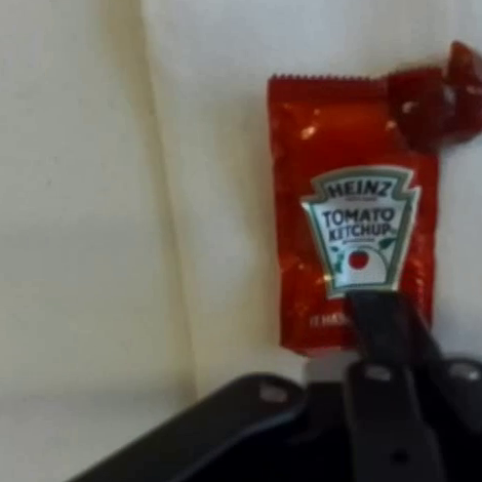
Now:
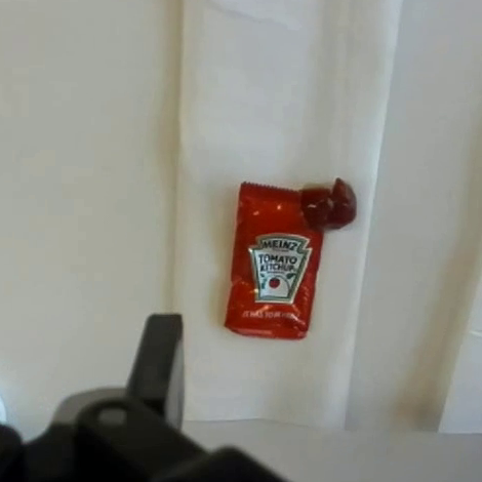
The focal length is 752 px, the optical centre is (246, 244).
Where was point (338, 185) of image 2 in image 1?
[458, 55]
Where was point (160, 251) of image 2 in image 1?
[149, 229]
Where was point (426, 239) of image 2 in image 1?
out of view
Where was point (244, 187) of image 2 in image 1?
[276, 86]
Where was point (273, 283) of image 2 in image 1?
[356, 261]
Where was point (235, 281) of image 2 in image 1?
[287, 265]
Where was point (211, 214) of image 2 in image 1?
[224, 146]
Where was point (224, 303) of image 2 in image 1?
[273, 306]
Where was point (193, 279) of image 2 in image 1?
[213, 271]
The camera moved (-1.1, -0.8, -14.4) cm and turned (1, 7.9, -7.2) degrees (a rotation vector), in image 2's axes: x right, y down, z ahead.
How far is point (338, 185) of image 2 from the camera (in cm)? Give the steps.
Same point in image 1: (458, 55)
Lens distortion: small
With the camera's turn undone = (458, 55) rotated by (-1, -7.9, 7.2) degrees = (369, 95)
Disparity in y = 95 - 185 = -90 px
Pixels from centre = 95 - 244 = -149 px
Depth = (focal length * move down - pixels from centre * move ahead) / disparity = (752 * (-0.8) - (-149) * (-14.4)) / (-90) = (-601.6 - 2145.6) / (-90) = -2747.2 / (-90) = 30.5 cm
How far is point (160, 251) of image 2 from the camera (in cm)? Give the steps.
Same point in image 1: (149, 229)
Lens distortion: small
With the camera's turn undone = (149, 229) rotated by (-1, -7.9, 7.2) degrees = (43, 223)
Disparity in x = 43 - 160 = -117 px
Pixels from centre = 43 - 246 = -203 px
Depth = (focal length * move right - pixels from centre * move ahead) / disparity = (752 * (-1.1) - (-203) * (-14.4)) / (-117) = (-827.2 - 2923.2) / (-117) = -3750.4 / (-117) = 32.1 cm
